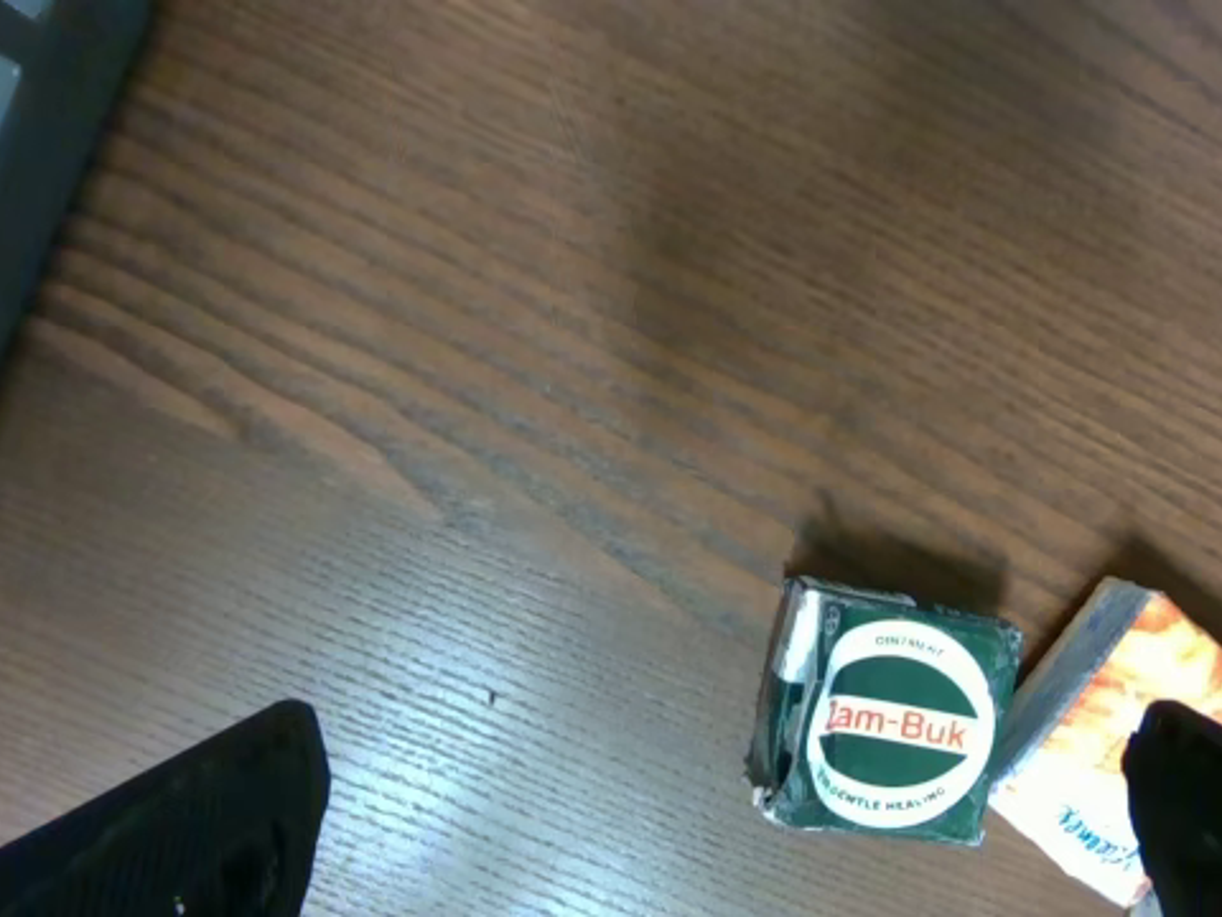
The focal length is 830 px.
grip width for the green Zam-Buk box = 0.062 metres
